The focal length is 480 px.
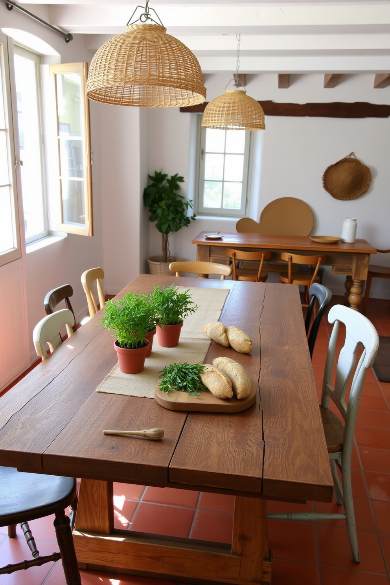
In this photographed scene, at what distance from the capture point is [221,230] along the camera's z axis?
6363 mm

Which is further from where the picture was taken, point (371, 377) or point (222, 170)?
point (222, 170)

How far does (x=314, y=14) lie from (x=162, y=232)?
300 centimetres

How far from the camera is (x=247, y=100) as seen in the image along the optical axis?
3.25 m

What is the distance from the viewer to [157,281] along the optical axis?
330cm

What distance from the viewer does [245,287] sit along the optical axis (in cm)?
327

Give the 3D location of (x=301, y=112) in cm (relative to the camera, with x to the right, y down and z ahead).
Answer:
(128, -216, 578)

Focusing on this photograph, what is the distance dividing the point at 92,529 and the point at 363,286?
16.6 feet

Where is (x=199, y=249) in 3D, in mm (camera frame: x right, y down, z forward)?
(51, -448, 5000)

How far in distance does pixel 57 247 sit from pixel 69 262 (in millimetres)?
334

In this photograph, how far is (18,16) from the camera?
3.40 m

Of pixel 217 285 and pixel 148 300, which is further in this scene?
pixel 217 285

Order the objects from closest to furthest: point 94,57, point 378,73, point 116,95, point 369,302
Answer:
point 94,57 → point 116,95 → point 378,73 → point 369,302

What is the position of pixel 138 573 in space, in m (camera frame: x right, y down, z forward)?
(-0.23, 1.13, 1.93)

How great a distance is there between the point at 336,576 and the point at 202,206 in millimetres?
5206

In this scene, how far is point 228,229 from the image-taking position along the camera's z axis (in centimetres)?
634

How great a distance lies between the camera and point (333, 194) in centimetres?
595

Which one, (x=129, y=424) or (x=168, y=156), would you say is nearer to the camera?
(x=129, y=424)

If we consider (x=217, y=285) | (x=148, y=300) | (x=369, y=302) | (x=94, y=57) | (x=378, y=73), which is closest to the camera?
(x=94, y=57)

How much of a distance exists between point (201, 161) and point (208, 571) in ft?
17.6

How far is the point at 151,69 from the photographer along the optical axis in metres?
1.71

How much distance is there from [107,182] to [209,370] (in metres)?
4.35

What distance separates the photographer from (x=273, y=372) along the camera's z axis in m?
1.93
